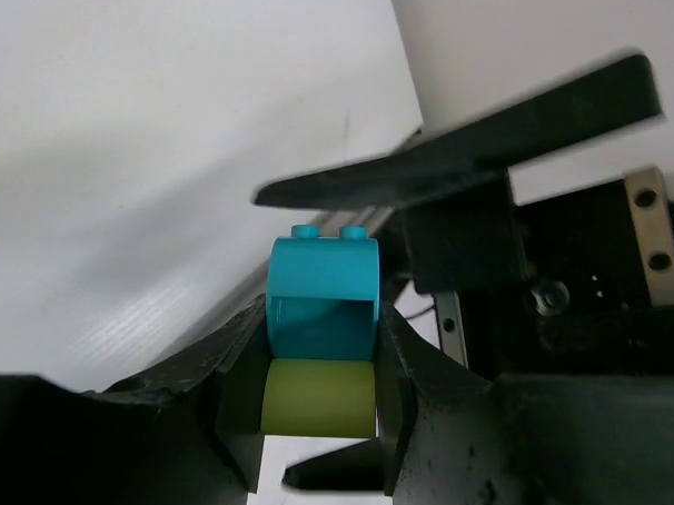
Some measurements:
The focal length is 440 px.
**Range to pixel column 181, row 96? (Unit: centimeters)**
36.0 centimeters

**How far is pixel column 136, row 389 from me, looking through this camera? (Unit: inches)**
2.8 inches

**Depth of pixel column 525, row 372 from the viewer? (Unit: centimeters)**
16.1 centimeters

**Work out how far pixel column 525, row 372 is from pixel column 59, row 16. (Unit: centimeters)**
34.5 centimeters

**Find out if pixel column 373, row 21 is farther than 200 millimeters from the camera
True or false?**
True

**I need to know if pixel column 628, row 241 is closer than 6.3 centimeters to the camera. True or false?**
False

